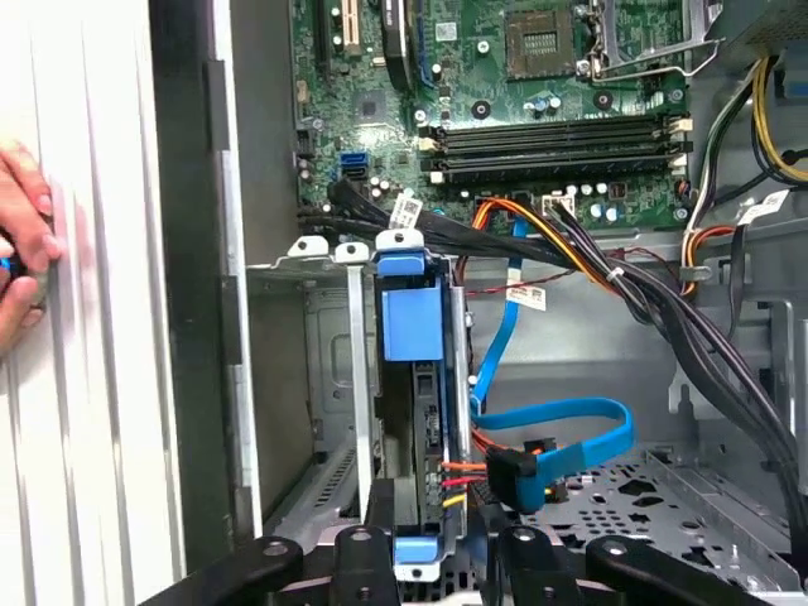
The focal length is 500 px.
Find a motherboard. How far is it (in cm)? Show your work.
Position in the image: (452, 104)
Endpoints: (297, 114), (687, 114)
Size in pixels = 687 - 297 = 390 px
True size ~ 24.1 cm
Distance from the camera = focal length * true size / size in pixels = 500 * 24.1 / 390 = 30.9 cm
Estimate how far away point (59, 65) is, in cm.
36.3
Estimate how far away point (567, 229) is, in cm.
27.1
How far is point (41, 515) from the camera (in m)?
0.38
